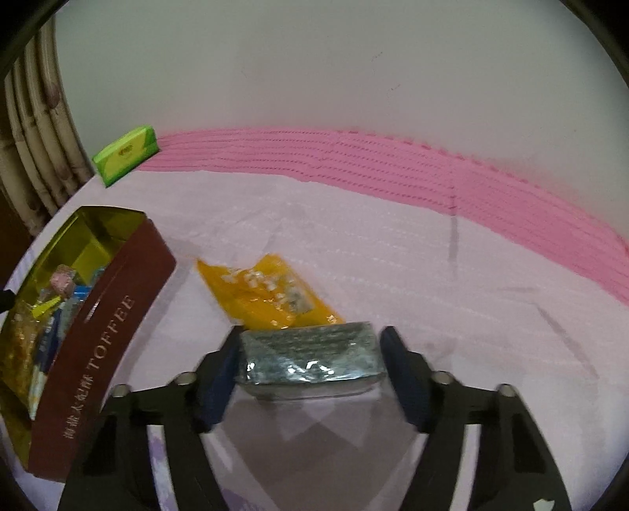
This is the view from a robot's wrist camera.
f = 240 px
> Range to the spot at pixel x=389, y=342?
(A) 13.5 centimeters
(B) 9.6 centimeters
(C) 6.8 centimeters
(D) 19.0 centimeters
(B)
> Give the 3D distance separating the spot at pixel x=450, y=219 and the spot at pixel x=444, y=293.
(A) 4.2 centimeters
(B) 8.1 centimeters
(B)
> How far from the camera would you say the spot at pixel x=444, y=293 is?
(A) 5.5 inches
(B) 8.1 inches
(A)
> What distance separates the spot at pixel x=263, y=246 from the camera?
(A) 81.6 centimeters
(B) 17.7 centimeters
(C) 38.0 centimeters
(B)
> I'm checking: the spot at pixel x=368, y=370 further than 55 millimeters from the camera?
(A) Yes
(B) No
(A)
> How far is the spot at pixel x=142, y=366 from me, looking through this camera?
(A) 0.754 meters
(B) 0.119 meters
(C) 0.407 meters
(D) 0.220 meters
(B)
